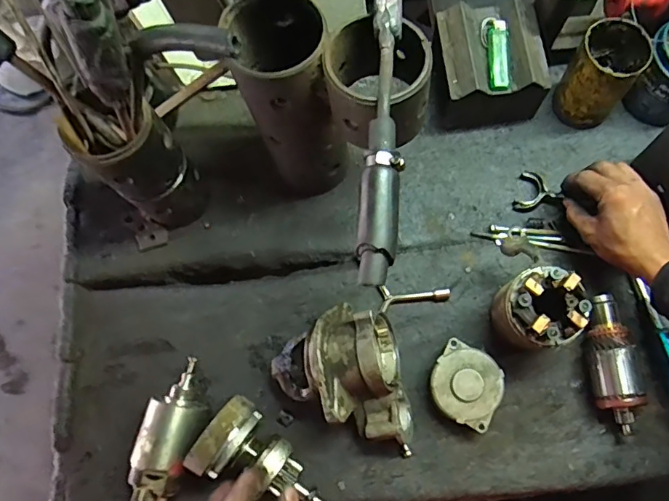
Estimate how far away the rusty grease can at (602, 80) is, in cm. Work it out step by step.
Edges: (637, 23), (561, 122)
Actual size ≈ 15.1 cm
Size in the image = √((637 − 561)² + (122 − 23)²) = 125 px
Focal length ≈ 490 px
Depth = focal length × actual size ÷ size in the image = 490 × 15.1 ÷ 125 = 59.2 cm
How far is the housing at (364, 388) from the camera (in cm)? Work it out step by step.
Edges: (343, 303), (371, 440)
Actual size ≈ 14.7 cm
Size in the image = √((371 − 343)² + (440 − 303)²) = 140 px
Depth = focal length × actual size ÷ size in the image = 490 × 14.7 ÷ 140 = 51.5 cm
